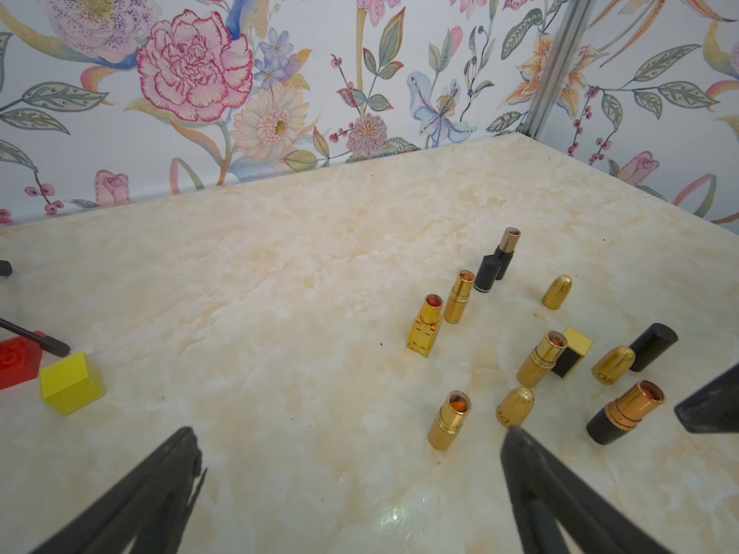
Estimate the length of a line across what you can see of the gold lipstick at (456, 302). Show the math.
Actual size ≈ 5.8 cm
Opposite edges: (449, 322), (469, 271)
Apparent size = √((469 − 449)² + (322 − 271)²) = 55 px
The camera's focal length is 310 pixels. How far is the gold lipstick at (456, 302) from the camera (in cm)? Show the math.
Distance = focal length × actual size ÷ apparent size = 310 × 5.8 ÷ 55 = 32.7 cm
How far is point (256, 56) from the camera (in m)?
0.475
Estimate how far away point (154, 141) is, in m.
0.483
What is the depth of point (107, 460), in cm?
23.4
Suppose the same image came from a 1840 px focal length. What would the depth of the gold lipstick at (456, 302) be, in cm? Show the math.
Distance = focal length × actual size ÷ apparent size = 1840 × 5.8 ÷ 55 = 194.0 cm
